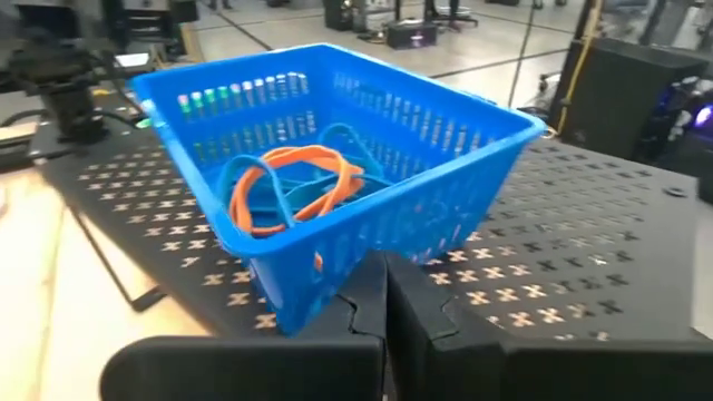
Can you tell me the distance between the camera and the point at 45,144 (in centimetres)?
48.7

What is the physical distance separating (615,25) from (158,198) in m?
3.041

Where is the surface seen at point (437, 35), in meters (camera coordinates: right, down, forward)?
(0.968, -1.945, 4.172)

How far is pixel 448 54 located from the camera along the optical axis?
143.26 inches

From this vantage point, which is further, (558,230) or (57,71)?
(57,71)

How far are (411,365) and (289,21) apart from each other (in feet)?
18.029

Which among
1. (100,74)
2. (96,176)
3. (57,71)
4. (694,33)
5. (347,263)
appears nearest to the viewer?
(347,263)

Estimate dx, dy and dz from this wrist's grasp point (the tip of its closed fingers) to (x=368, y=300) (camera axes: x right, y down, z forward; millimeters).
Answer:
(-8, 1, -36)

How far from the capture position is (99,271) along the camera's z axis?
0.333 m

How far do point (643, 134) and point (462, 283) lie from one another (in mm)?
2147

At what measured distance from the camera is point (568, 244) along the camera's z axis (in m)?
0.162

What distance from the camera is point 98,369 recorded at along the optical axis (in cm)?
25.6

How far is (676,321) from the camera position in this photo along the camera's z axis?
0.129m

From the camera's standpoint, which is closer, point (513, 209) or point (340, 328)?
point (340, 328)

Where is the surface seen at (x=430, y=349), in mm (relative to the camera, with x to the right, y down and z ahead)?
(13, 24, 59)

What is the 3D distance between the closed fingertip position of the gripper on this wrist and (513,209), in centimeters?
10.4

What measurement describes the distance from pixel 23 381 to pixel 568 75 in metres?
2.486

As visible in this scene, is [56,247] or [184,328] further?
[56,247]

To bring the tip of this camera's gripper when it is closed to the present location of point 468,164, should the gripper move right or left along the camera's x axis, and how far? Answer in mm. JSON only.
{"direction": "right", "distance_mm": 30}

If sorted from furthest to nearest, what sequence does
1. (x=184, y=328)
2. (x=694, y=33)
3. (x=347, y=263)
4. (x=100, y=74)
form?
(x=694, y=33)
(x=100, y=74)
(x=184, y=328)
(x=347, y=263)

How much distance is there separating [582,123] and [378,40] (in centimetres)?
264.2

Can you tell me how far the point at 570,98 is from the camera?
6.672 ft

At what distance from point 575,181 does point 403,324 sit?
6.90 inches

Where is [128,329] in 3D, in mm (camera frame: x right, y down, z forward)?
(-178, 100, 283)

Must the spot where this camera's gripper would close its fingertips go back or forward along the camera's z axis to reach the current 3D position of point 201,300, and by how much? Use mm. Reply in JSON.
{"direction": "forward", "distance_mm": 24}

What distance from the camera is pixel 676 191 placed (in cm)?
19.4

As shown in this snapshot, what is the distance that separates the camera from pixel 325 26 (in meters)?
4.605
